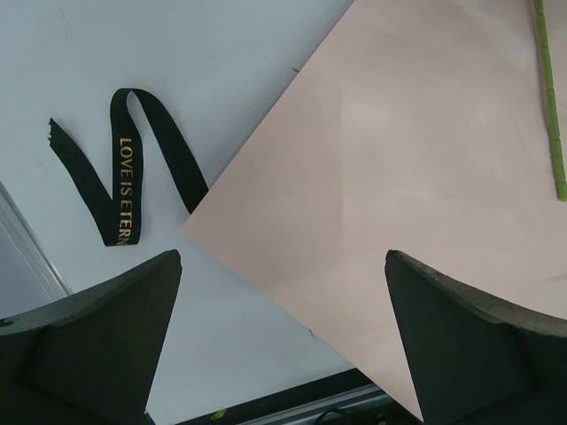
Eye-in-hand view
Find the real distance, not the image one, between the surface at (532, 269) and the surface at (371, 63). 21.7 cm
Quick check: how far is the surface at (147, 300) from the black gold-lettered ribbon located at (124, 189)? 21.3 cm
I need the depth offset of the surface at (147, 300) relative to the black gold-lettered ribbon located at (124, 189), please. -18.4 cm
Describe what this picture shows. A large pale pink sheet and a folded black ribbon with gold lettering lie on a white surface, with a thin green stem-like piece at the upper right and two dark gripper fingers at the bottom.
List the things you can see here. I can see a black ribbon with gold letters, a pale pink sheet, a thin green stem-like piece, a white surface and two dark gripper fingers.
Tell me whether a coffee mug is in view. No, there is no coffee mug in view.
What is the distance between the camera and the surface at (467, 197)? 28.1 cm
